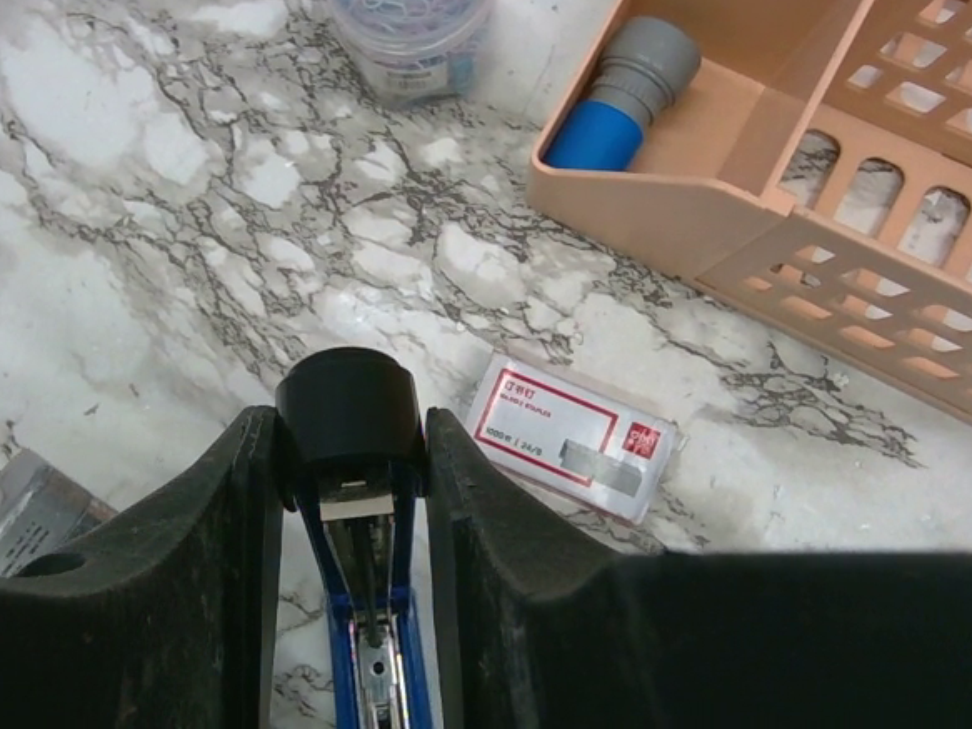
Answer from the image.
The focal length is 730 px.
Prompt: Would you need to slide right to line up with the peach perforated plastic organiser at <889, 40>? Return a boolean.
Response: True

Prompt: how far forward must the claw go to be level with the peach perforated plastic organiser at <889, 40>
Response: Roughly 135 mm.

